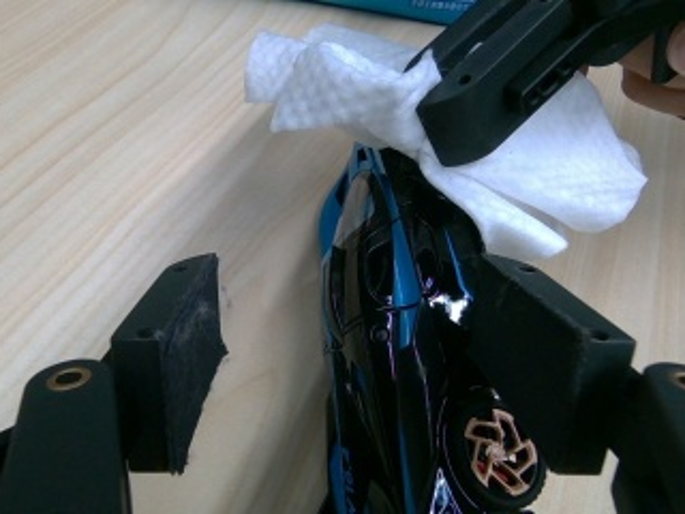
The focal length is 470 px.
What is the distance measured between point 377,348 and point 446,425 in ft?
0.067

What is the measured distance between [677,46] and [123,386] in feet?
0.490

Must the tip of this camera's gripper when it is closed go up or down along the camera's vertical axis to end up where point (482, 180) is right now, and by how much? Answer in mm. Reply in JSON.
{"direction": "up", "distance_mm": 26}

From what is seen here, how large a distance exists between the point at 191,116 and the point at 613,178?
0.168 metres

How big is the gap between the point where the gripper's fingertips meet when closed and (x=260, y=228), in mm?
84

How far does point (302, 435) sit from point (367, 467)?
0.059m

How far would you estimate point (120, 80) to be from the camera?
0.211 m

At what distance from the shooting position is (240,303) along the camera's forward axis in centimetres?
17.1

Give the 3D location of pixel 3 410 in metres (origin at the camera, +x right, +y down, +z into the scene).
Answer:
(-0.106, 0.048, 0.136)

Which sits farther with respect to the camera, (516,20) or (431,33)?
(431,33)

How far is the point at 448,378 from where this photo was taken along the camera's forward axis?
9.7cm

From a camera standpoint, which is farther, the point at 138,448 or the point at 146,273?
the point at 146,273

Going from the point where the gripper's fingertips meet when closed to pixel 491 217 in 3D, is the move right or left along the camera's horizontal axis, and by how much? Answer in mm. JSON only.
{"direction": "right", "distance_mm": 34}

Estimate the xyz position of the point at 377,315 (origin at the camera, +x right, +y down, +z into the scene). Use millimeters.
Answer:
(8, 13, 103)

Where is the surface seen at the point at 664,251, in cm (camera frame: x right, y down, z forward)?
(15.1, -0.2, 23.0)

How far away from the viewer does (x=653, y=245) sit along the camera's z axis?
0.757 ft

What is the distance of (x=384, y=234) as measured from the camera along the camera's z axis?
0.362 ft

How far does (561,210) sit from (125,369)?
0.116 m

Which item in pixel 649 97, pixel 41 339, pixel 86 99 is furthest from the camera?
pixel 86 99

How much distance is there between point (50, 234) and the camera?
16.7 cm

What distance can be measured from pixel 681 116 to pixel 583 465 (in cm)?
16.5

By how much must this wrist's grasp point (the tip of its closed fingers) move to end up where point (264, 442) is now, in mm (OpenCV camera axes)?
(-26, 53, 35)

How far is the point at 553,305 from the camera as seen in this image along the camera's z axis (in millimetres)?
76

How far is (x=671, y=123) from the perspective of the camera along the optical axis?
0.928 ft

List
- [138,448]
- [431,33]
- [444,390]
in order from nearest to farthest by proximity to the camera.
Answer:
[138,448], [444,390], [431,33]

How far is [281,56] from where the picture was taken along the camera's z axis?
0.131 meters

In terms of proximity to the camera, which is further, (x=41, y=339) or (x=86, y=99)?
(x=86, y=99)
